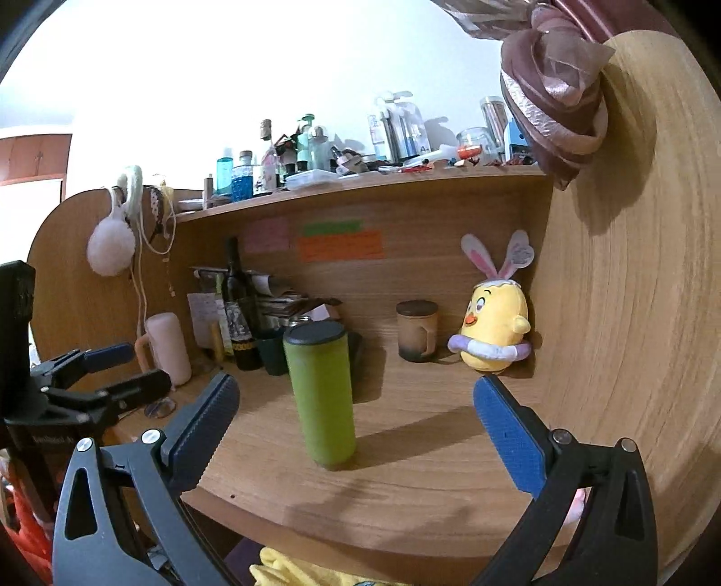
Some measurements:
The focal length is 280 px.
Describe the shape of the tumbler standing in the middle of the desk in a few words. Tall, slightly tapered cylinder
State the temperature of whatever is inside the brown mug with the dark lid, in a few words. Can't tell from the photo
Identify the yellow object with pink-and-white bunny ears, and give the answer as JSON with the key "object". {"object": "plush chick toy"}
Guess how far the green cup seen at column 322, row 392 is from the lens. 11 inches
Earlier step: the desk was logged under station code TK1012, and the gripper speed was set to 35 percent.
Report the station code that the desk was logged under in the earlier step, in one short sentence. The desk was logged under station code TK1012.
